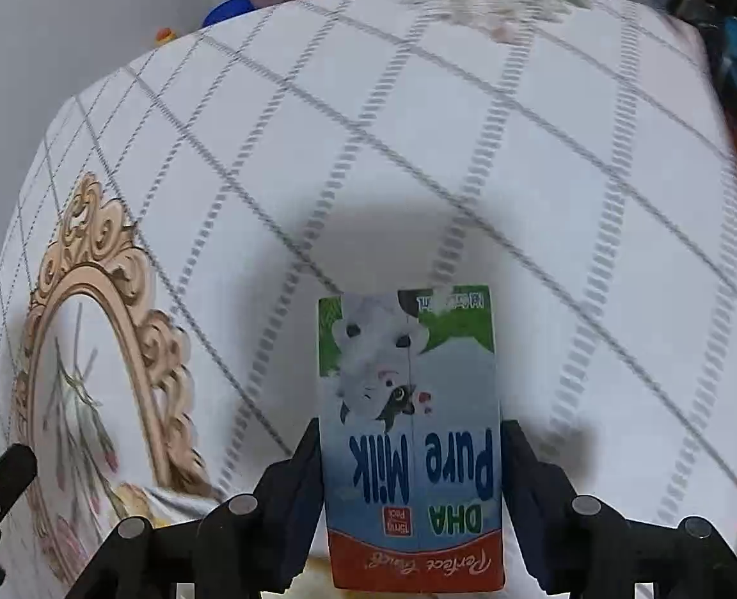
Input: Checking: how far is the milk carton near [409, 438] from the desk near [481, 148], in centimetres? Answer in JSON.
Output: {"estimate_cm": 12.0}
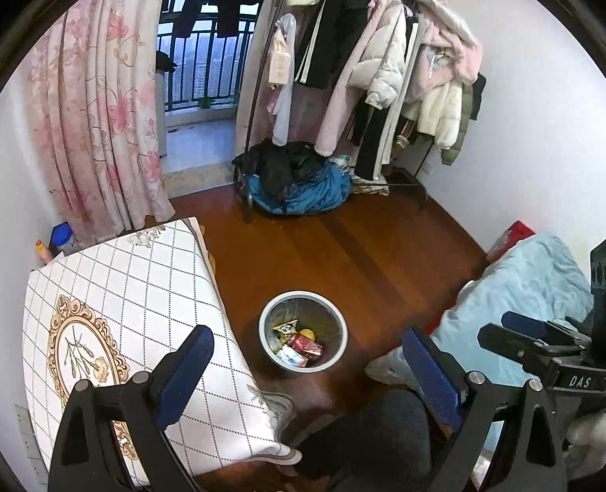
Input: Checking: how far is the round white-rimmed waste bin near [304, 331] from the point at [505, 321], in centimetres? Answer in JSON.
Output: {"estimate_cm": 67.8}
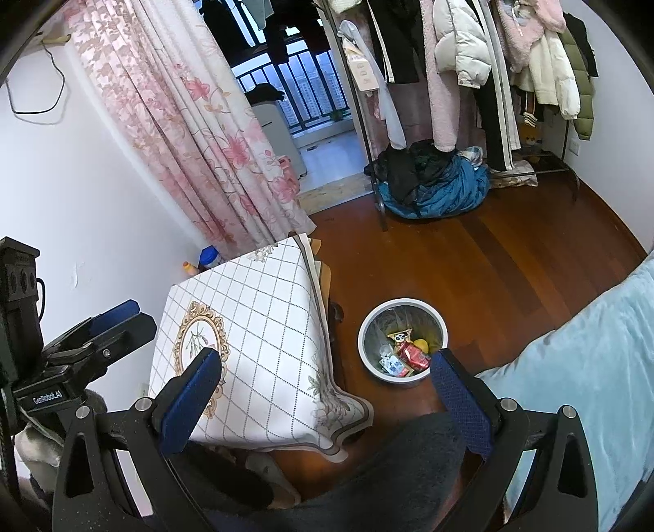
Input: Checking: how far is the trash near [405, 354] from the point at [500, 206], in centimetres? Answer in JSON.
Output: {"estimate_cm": 103.5}
